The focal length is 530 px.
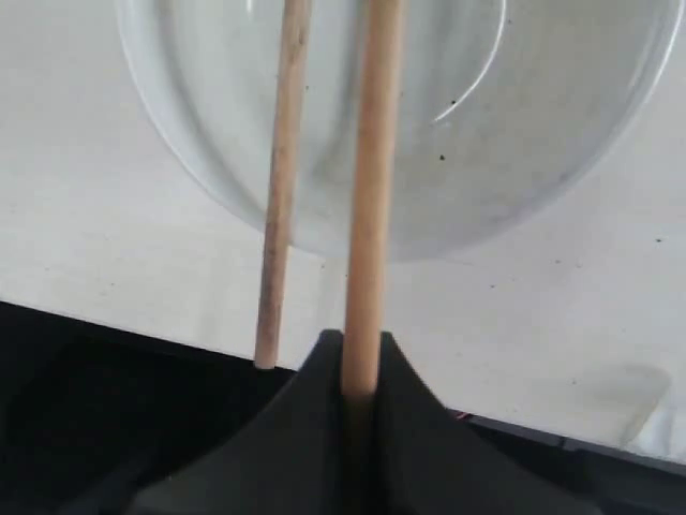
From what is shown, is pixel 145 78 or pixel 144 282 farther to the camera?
pixel 144 282

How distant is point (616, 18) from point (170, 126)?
112 millimetres

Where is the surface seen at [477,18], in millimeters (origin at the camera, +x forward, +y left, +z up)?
(164, -42, 67)

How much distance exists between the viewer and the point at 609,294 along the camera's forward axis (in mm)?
195

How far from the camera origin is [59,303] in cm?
21.2

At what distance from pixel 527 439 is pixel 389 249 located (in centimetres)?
12.7

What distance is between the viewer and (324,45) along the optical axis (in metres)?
0.17

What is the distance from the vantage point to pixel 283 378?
0.720 ft

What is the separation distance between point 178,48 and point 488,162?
91 mm

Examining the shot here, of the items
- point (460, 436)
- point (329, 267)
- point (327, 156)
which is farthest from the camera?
point (329, 267)

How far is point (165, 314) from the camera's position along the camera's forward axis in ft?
0.69

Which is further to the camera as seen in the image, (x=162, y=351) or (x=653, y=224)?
(x=162, y=351)

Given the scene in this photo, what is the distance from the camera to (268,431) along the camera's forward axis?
74 mm

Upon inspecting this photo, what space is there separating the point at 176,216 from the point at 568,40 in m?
0.14

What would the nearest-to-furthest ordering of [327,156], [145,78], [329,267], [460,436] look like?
[460,436]
[145,78]
[327,156]
[329,267]

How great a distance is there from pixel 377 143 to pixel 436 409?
4.3 cm

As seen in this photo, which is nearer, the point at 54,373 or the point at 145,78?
the point at 145,78

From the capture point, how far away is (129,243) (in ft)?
0.66

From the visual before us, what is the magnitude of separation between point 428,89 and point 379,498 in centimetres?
13.0

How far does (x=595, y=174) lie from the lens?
0.18m

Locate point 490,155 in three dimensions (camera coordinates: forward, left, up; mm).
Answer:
(156, -44, 24)

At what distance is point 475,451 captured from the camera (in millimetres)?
70

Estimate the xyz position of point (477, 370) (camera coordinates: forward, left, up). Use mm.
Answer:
(208, -53, -53)
